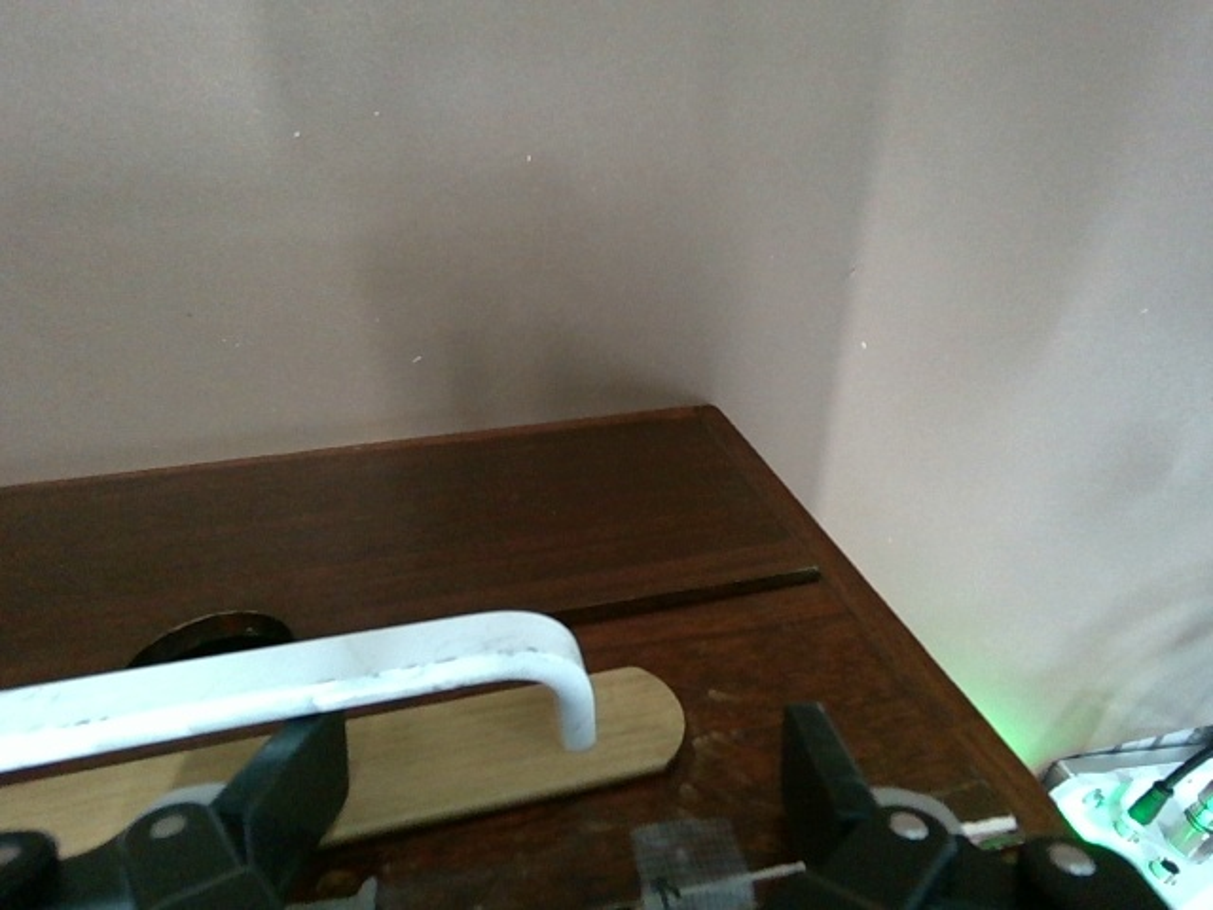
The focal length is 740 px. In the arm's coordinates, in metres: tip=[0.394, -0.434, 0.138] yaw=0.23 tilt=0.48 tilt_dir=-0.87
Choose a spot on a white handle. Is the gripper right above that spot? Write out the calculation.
White handle: pixel (107, 711)
Where the gripper would land: (494, 439)
Gap right in the image ≈ -0.078 m
Gap up in the image ≈ 0.041 m, ignoring height (the point only appears below the landing spot because of the viewpoint)
Image right, in the arm's axes = (cos(yaw), sin(yaw)) = (cos(0.23), sin(0.23)) = (0.974, 0.228)
Image up, in the arm's axes = (-sin(yaw), cos(yaw)) = (-0.228, 0.974)
Move = gap right × image right + gap up × image up = -0.078 × (0.974, 0.228) + 0.041 × (-0.228, 0.974) = (-0.085, 0.022) m
Target = tip + move = (0.394, -0.434) + (-0.085, 0.022) = (0.309, -0.412) m
Distance to move = √((-0.085)² + 0.022²) = 0.088 m
Lined up (within 0.02 m)? 0.088 ≥ 0.02, so no
